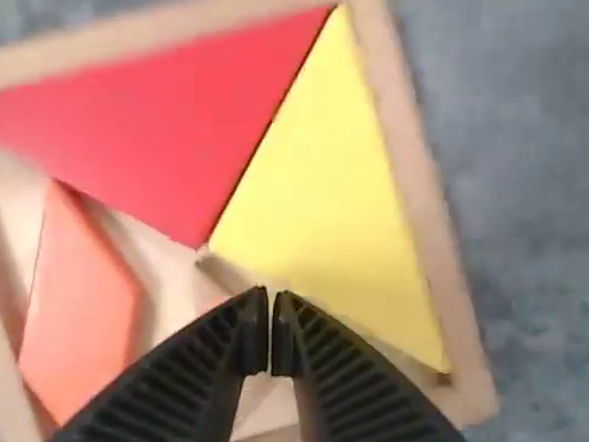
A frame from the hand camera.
Need the farther of the spot at pixel x=205, y=400 and the spot at pixel x=250, y=205 from the camera.
Answer:
The spot at pixel x=250, y=205.
Compute the norm of the vector from the yellow triangle seen at x=327, y=221 to the square wooden tray seen at x=420, y=171. I need it in cm. Round it.
Answer:
3 cm.
In this picture, how far from the camera is the red triangle seen at x=135, y=128? I need it in cm. Round it.
Answer:
13 cm.
please estimate depth for the spot at pixel x=161, y=277
I need it in cm. Round it.
Answer:
14 cm.
What distance separates the orange parallelogram seen at x=82, y=309 from the camera? I need it in cm. Round it.
Answer:
13 cm.
Estimate depth: the yellow triangle seen at x=327, y=221. I need it in cm. Round it.
Answer:
13 cm.
distance camera the spot at pixel x=204, y=232
I need it in cm. Round it.
Answer:
13 cm.
